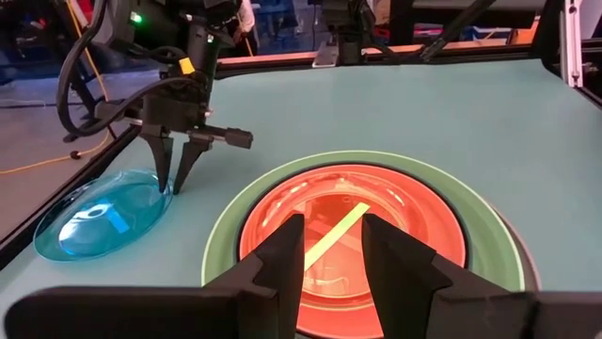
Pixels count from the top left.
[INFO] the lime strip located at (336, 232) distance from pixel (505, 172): 22.5 centimeters
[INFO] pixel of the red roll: no red roll in this image
